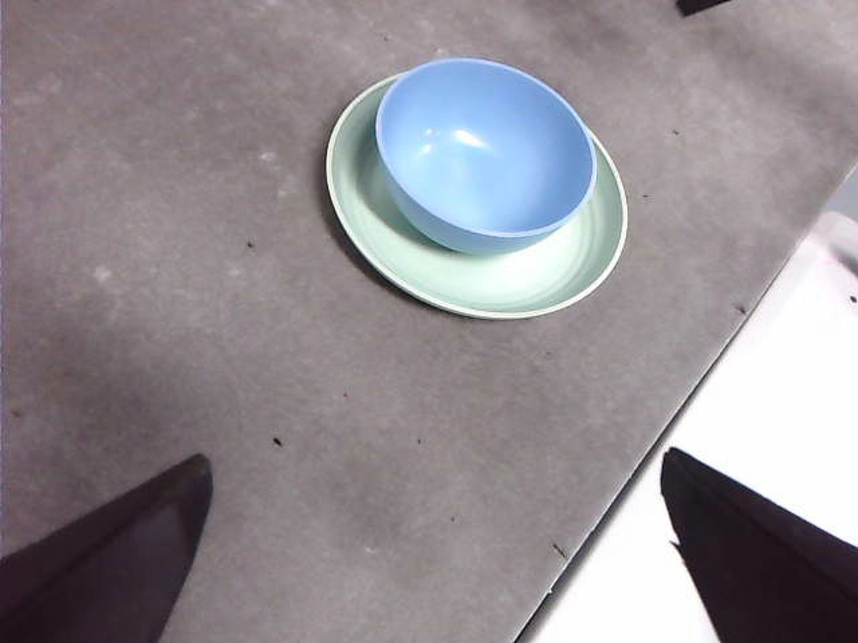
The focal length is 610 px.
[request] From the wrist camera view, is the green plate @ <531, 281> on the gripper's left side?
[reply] no
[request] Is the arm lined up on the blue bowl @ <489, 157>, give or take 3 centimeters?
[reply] no
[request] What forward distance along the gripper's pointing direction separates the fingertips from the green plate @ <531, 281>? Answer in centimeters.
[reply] 27.1
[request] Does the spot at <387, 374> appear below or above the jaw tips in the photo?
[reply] above
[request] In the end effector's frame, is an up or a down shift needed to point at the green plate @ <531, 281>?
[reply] down
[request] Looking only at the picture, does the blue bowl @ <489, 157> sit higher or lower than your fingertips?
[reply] higher
